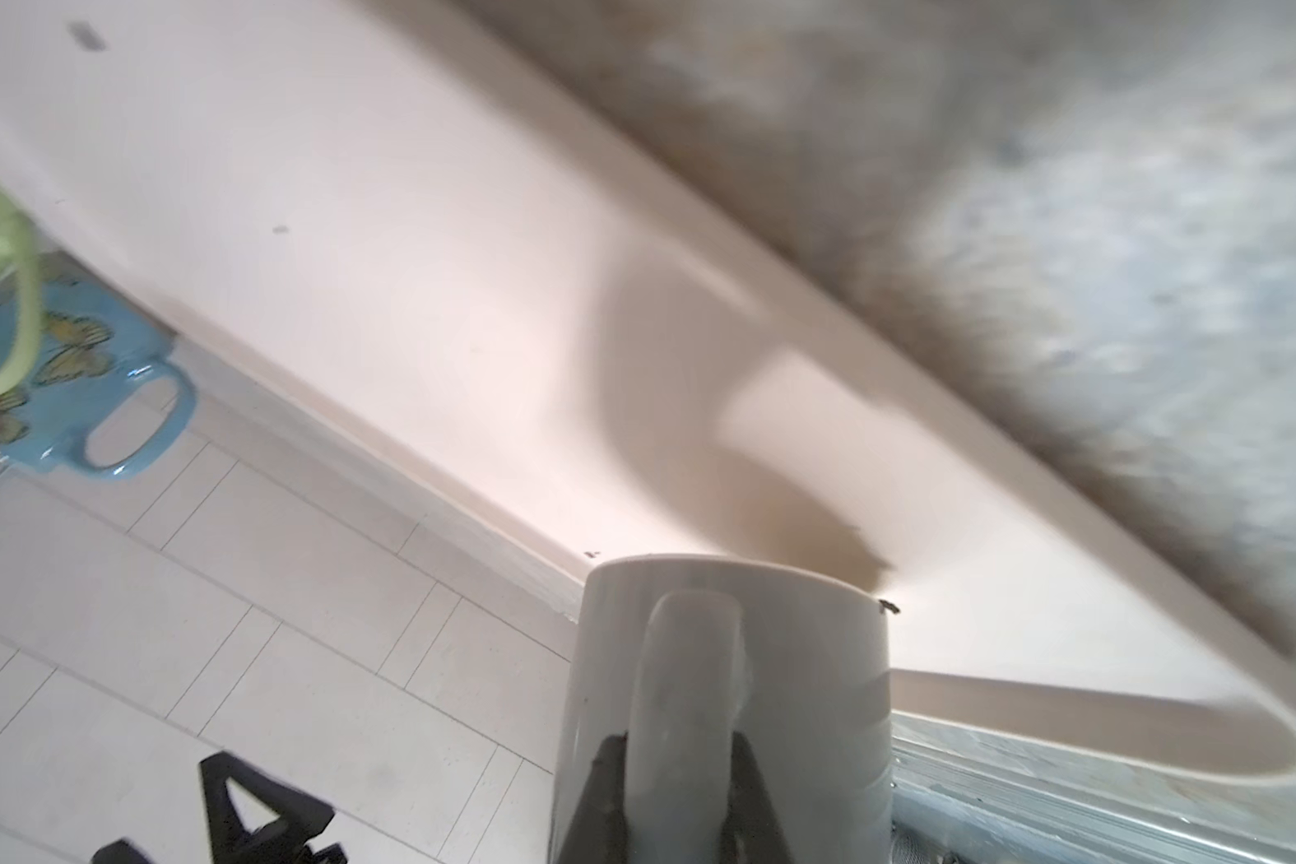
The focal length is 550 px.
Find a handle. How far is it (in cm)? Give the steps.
Location: (676, 750)
Edges: (627, 743), (731, 756)
Span in pixels = √((731 − 627)² + (756 − 743)²) = 105 px
Physical span ≈ 1.5 cm
Depth = focal length × physical span / span in pixels = 550 × 1.5 / 105 = 7.9 cm
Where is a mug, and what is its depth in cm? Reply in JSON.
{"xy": [726, 706], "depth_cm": 8.1}
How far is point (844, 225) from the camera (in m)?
0.068
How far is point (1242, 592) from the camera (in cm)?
8.6
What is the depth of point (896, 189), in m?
0.062
